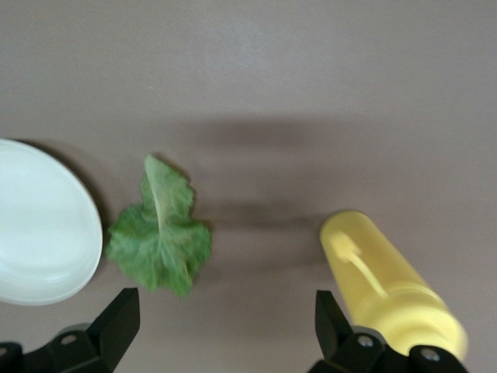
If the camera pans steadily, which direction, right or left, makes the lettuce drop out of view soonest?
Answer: right
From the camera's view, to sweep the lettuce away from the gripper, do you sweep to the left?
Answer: yes
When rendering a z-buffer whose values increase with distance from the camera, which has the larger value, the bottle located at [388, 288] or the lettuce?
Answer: the lettuce
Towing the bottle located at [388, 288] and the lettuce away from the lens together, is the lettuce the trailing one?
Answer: no
